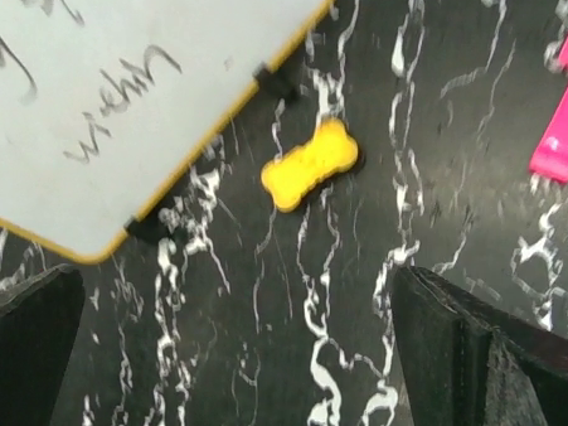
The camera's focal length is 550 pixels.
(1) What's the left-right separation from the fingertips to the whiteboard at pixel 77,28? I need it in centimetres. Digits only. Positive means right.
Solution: -10.6
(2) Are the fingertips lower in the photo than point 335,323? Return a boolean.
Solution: false
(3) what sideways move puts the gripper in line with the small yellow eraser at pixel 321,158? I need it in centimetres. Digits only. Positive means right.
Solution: +5.1
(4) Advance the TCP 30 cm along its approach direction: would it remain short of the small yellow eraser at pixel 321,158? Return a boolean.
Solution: false
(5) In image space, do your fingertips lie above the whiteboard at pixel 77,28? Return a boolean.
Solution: false
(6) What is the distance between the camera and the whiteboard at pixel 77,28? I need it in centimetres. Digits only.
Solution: 34.4
